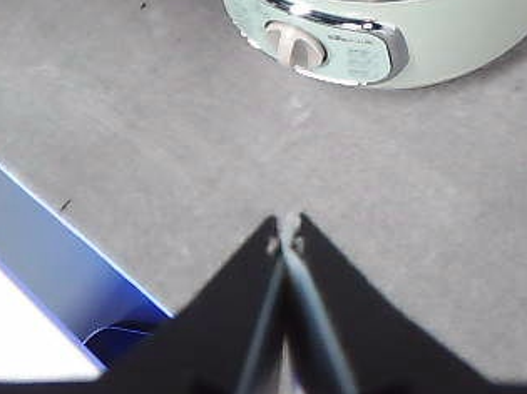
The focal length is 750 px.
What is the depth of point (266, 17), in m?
0.430
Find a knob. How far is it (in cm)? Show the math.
Position in the image: (298, 50)
Edges: (267, 34), (324, 62)
Size in the image = √((324 − 267)² + (62 − 34)²) = 64 px
Actual size ≈ 3.7 cm
Depth = focal length × actual size / size in the image = 750 × 3.7 / 64 = 43.4 cm
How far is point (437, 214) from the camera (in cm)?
47.4
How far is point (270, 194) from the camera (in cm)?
49.5
